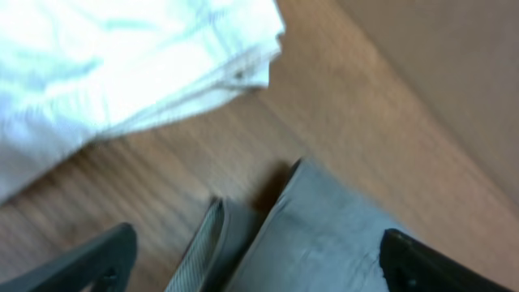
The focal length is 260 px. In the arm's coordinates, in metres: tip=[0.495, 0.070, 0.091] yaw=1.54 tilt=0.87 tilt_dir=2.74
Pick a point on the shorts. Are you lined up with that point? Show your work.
Shorts: pixel (332, 238)
Spot straight below the gripper: (202, 238)
Offset right in the picture ≈ 0.105 m
Offset up in the picture ≈ 0.000 m
Picture right, in the arm's axes = (cos(yaw), sin(yaw)) = (cos(1.54), sin(1.54)) = (0.031, 1.000)
Picture up, in the arm's axes = (-sin(yaw), cos(yaw)) = (-1.000, 0.031)
Move = offset right × picture right + offset up × picture up = 0.105 × (0.031, 1.000) + 0.000 × (-1.000, 0.031) = (0.003, 0.105) m
Goal = tip + move = (0.495, 0.070) + (0.003, 0.105) = (0.498, 0.175) m
Length of the move = √(0.003² + 0.105²) = 0.105 m
Lined up (within 0.02 m)? 0.105 ≥ 0.02, so no
